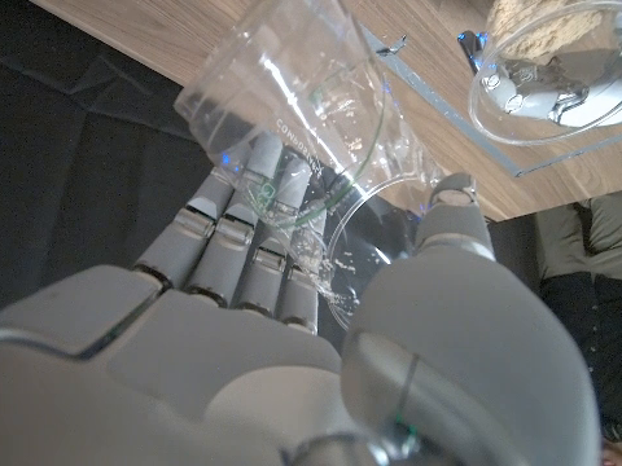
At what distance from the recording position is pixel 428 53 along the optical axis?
447mm

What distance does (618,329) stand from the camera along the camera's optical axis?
1.166 metres

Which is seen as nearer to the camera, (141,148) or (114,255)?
(114,255)

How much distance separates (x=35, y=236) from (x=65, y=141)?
13.9cm

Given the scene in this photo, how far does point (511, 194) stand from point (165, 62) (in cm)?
82.3

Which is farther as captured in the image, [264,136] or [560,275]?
[560,275]

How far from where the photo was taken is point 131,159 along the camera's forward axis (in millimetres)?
456

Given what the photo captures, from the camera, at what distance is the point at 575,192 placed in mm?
741

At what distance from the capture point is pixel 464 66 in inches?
18.27

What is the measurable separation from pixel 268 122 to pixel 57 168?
46.9 cm

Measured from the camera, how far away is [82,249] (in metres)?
0.392

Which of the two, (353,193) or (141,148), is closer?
(353,193)

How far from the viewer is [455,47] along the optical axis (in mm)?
437

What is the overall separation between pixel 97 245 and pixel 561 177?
92.8 centimetres

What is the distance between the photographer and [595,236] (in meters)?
1.172

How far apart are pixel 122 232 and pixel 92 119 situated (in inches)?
6.91

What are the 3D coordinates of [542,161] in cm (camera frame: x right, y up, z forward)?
(47.9, 13.8, 65.1)

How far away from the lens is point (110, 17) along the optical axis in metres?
0.417

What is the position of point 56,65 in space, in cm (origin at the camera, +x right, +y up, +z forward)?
(-39.8, 24.2, 42.4)

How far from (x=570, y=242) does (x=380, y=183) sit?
1.540 metres

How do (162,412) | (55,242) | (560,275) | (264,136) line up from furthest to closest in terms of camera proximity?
(560,275)
(55,242)
(264,136)
(162,412)

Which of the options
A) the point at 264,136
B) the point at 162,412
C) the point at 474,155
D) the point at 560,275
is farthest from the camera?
the point at 560,275

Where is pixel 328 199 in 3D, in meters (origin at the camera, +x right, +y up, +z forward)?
(0.006, 0.011, 0.111)
